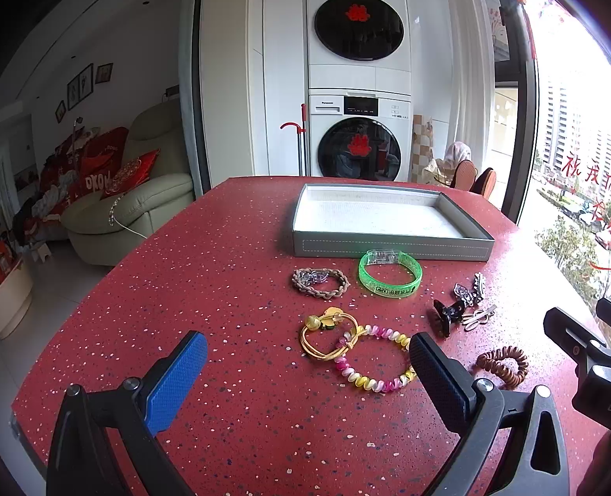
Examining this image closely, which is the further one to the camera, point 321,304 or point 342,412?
point 321,304

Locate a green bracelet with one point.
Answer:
(390, 274)

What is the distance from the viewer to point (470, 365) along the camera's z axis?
15.4 centimetres

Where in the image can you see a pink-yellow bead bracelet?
(377, 361)

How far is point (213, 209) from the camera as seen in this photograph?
47.2cm

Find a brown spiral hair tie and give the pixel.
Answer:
[504, 365]

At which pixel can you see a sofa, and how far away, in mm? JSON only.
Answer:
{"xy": [140, 207], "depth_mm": 873}

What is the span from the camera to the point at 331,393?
0.494 ft

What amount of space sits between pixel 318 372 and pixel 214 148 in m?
1.237

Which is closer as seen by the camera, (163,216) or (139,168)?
(163,216)

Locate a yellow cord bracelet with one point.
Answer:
(328, 336)

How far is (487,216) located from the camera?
1.434 ft

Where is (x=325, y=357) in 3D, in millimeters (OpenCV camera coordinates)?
(15, 81, 165)

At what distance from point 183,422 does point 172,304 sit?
0.141 meters

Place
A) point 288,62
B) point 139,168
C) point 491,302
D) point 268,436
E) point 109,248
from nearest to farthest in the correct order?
point 268,436, point 491,302, point 109,248, point 288,62, point 139,168

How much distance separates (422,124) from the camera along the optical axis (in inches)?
48.05

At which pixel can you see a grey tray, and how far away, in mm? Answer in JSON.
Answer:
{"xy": [390, 243], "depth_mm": 284}

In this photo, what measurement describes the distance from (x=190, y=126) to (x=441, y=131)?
1.468 metres

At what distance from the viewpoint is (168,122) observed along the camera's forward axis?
1.311m

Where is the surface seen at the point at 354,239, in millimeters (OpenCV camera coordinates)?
(59, -11, 285)

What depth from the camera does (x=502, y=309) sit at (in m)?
0.204

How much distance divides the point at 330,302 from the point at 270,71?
1.434 meters

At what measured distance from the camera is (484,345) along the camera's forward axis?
0.555 ft
